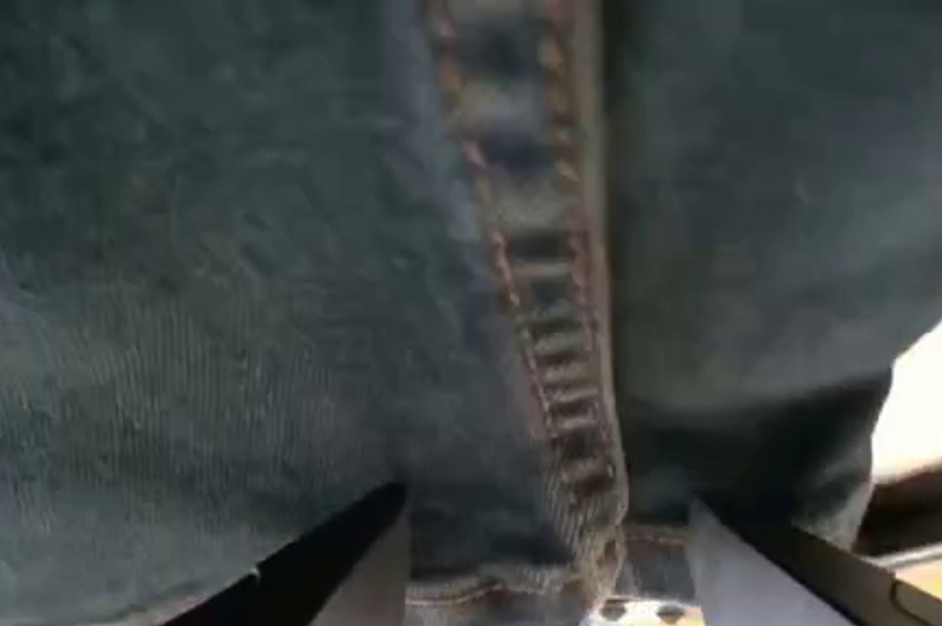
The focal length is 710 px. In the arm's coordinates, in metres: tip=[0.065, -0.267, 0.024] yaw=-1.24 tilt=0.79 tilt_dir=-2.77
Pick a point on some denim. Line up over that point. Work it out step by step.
Denim: at (542, 329)
Going straight down, the gripper lands at: (545, 517)
Gap right in the image ≈ -0.003 m
Gap up in the image ≈ 0.038 m
Image right, in the arm's axes = (cos(yaw), sin(yaw)) = (cos(-1.24), sin(-1.24)) = (0.325, -0.946)
Image up, in the arm's axes = (-sin(yaw), cos(yaw)) = (0.946, 0.325)
Move = gap right · image right + gap up · image up = -0.003 · (0.325, -0.946) + 0.038 · (0.946, 0.325) = (0.035, 0.015) m
Target = tip + move = (0.065, -0.267) + (0.035, 0.015) = (0.100, -0.252) m
Distance to move = √(0.035² + 0.015²) = 0.038 m
Already lined up (within 0.02 m)? 0.038 ≥ 0.02, so no
